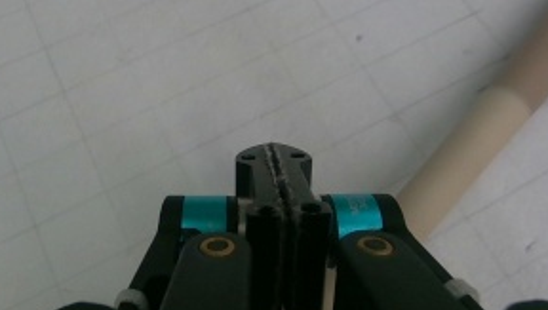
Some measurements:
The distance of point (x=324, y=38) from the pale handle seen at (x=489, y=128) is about 6 cm.
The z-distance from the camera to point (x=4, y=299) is 11 cm.
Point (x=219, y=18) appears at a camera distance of 15 cm.
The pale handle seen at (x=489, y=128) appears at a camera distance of 14 cm.
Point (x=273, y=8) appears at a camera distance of 15 cm.
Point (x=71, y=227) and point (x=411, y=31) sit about 13 cm from each other.
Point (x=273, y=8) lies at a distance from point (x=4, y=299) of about 13 cm.
